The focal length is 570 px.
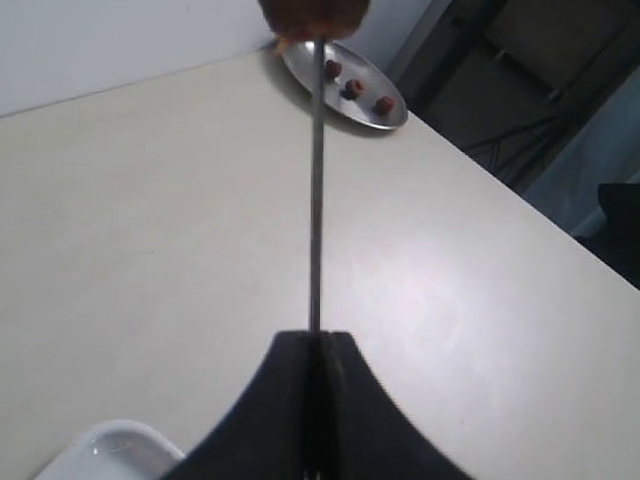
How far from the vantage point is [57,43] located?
434 mm

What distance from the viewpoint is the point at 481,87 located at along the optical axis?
11.488 feet

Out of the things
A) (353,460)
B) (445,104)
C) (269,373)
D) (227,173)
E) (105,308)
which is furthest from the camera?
(445,104)

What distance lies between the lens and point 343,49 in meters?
0.850

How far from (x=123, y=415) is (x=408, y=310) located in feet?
0.917

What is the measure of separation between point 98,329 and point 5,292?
59 mm

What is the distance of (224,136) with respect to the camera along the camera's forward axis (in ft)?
1.889

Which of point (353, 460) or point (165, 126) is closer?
point (353, 460)

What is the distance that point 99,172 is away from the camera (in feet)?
1.507

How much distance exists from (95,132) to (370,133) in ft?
1.189

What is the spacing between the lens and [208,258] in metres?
0.454

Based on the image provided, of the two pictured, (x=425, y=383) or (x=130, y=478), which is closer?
(x=130, y=478)

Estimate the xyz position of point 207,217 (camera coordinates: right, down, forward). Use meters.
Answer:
(-0.095, -0.019, 0.484)

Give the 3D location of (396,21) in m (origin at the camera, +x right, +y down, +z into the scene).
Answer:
(0.153, -0.438, 1.145)

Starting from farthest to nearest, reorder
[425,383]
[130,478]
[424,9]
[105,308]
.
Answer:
[424,9]
[425,383]
[105,308]
[130,478]

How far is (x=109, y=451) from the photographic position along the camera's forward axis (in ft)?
1.045

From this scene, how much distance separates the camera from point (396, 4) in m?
1.063

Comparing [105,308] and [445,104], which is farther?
[445,104]

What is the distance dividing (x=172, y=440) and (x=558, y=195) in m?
2.581

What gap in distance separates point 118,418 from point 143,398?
0.063 ft

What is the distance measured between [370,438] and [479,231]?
0.653 metres

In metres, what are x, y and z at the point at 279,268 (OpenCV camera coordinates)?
(-0.034, 0.024, 0.486)

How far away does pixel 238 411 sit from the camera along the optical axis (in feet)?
0.278
